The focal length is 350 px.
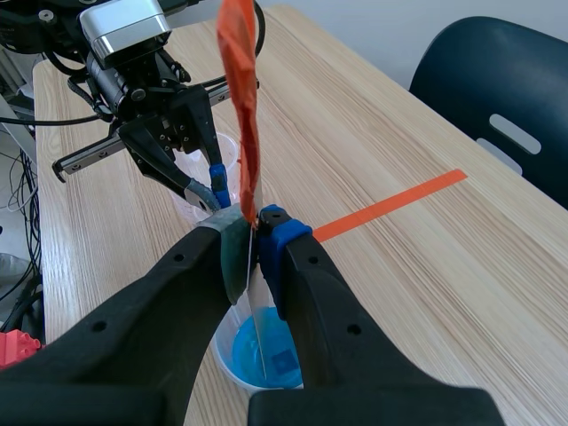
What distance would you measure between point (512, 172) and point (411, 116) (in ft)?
0.570

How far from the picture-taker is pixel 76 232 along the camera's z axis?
44.3 centimetres

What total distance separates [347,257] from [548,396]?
220 millimetres

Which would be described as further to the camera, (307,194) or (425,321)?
(307,194)

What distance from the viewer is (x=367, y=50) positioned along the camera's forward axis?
1.075m

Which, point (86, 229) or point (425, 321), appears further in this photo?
point (86, 229)

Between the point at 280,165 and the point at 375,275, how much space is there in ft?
0.699

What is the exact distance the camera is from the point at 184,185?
0.866ft

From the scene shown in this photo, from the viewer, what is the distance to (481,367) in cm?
32.0

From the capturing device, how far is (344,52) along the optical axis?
71.0 cm

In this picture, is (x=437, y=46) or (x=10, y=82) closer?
(x=437, y=46)

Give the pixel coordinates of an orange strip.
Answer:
(239, 97)

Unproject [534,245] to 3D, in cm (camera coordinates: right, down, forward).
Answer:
(28.6, 4.0, 40.0)

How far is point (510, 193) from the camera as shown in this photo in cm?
45.1

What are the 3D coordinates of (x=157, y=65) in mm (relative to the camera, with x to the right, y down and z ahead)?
(-100, -111, 260)

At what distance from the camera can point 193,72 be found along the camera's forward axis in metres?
0.680

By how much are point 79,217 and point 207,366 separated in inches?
10.85

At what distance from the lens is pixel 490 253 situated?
39.6cm
